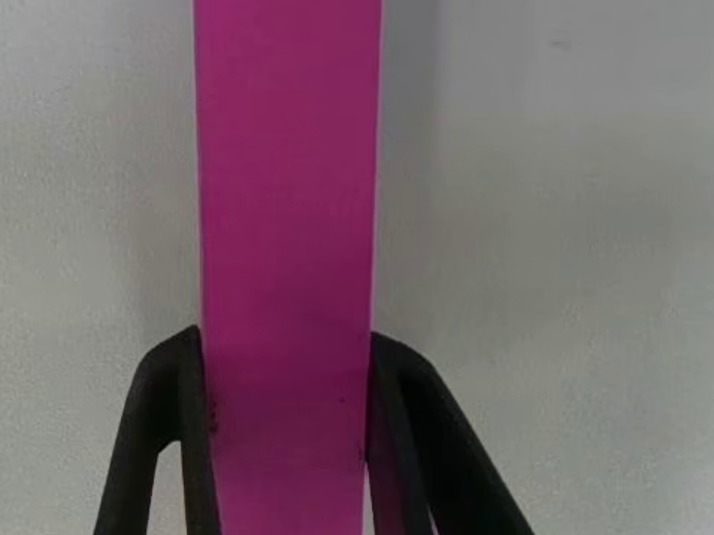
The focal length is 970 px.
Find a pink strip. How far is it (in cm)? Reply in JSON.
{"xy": [289, 33], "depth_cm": 9.7}
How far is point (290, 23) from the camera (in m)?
0.097
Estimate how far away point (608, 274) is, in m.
0.120
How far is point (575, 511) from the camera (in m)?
0.132
